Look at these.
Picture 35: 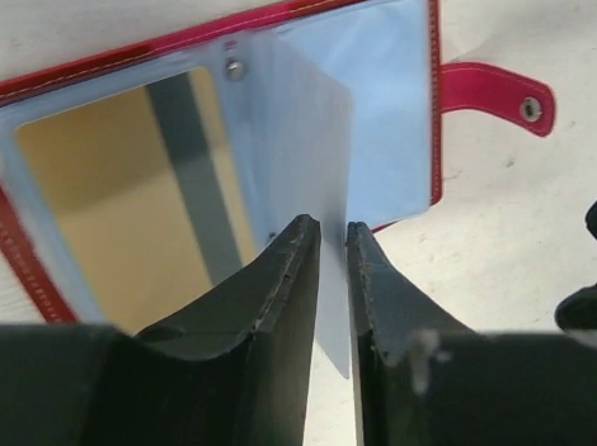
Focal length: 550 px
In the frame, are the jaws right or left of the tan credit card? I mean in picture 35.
right
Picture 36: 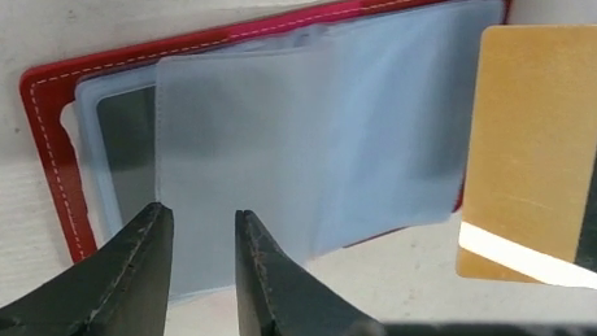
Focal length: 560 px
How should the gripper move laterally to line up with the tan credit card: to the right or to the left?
right
